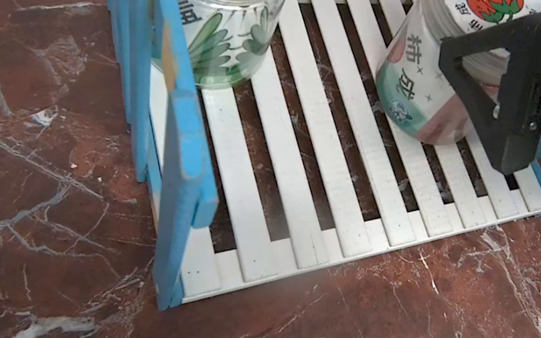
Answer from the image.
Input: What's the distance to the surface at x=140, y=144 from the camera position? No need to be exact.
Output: 24 cm
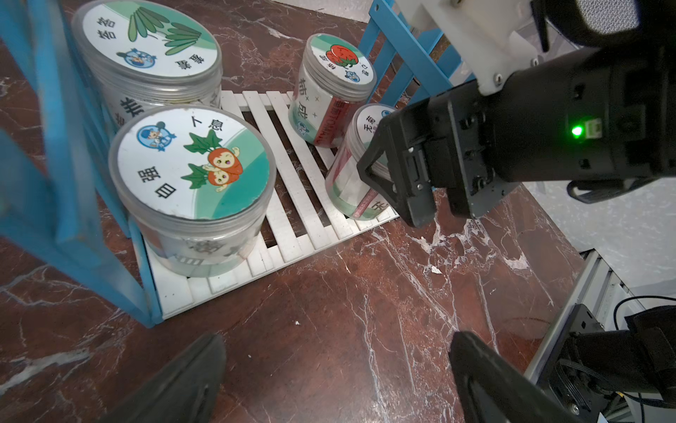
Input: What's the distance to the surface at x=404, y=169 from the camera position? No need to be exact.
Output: 14 cm
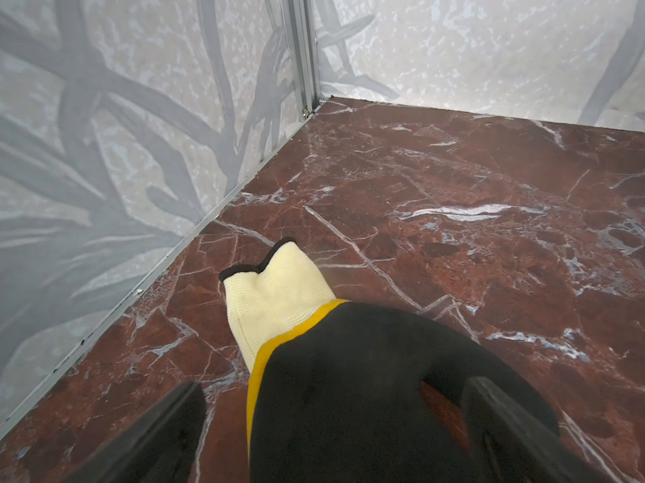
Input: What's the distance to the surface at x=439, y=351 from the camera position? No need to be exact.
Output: 13 cm
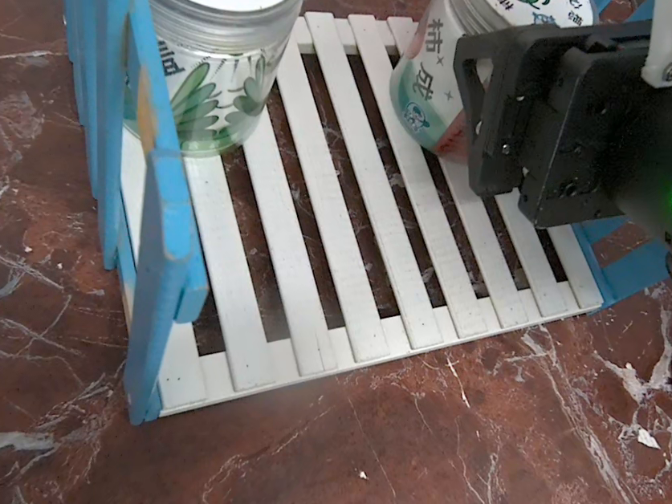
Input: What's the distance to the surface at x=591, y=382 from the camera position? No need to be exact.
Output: 34 cm
